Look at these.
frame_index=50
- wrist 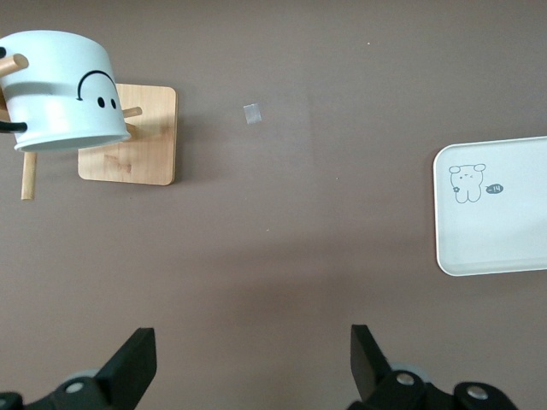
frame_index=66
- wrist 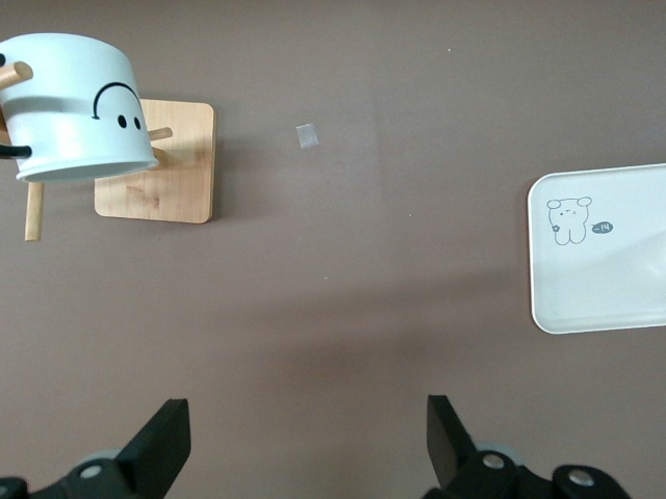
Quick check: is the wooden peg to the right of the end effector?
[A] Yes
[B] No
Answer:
B
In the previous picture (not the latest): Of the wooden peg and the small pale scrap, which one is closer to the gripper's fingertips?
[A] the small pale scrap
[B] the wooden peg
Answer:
B
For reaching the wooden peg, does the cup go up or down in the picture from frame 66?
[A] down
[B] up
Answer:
A
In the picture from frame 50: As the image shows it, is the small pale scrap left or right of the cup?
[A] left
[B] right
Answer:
B
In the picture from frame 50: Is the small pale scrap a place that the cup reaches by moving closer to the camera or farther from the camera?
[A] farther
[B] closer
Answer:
A
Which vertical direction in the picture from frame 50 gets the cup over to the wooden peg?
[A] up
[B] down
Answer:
B
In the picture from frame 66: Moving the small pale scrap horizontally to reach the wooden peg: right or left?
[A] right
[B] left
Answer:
B
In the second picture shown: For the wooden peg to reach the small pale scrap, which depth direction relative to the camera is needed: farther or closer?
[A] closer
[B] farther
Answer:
B
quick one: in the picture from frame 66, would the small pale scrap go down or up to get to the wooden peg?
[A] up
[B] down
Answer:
B
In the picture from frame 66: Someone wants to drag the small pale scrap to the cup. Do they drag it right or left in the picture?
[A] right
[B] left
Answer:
B
